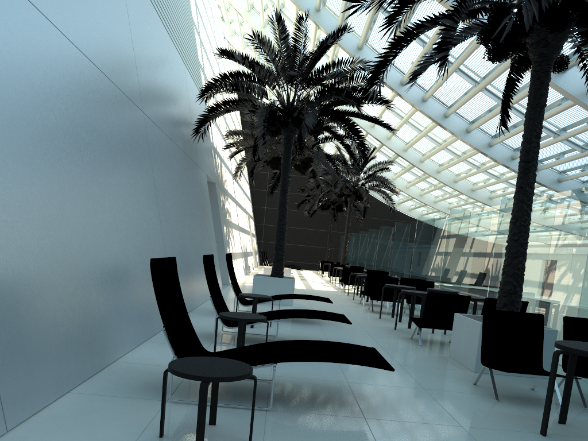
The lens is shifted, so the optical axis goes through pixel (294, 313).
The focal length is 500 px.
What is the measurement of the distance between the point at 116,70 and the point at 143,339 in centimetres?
358

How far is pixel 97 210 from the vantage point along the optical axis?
5249 mm

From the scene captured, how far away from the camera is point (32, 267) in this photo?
3.76m

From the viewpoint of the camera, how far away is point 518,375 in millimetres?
6431

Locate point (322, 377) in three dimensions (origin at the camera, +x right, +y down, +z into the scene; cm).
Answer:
(31, 69, 539)

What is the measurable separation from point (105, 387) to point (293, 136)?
366 inches

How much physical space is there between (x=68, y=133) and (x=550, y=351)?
608 centimetres

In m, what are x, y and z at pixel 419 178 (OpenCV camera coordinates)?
(6.77, -7.28, 27.03)

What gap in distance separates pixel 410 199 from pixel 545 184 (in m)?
14.6

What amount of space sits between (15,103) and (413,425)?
4.00 metres

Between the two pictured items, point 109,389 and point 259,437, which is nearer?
point 259,437

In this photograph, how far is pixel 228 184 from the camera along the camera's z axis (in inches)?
799

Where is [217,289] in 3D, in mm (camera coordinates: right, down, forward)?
(-1105, -356, 7271)

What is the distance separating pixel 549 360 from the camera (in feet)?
21.0

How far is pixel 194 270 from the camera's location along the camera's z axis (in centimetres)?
1041

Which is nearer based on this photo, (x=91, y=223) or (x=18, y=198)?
(x=18, y=198)

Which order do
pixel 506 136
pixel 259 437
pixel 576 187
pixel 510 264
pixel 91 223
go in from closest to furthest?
pixel 259 437, pixel 91 223, pixel 510 264, pixel 506 136, pixel 576 187

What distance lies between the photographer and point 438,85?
16.0 m

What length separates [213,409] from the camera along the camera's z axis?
365cm

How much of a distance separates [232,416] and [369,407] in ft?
4.24

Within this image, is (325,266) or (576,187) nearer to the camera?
(576,187)

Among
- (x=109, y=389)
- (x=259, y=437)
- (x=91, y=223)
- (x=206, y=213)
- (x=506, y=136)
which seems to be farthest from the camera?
(x=506, y=136)

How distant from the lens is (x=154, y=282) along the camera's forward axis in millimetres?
3950
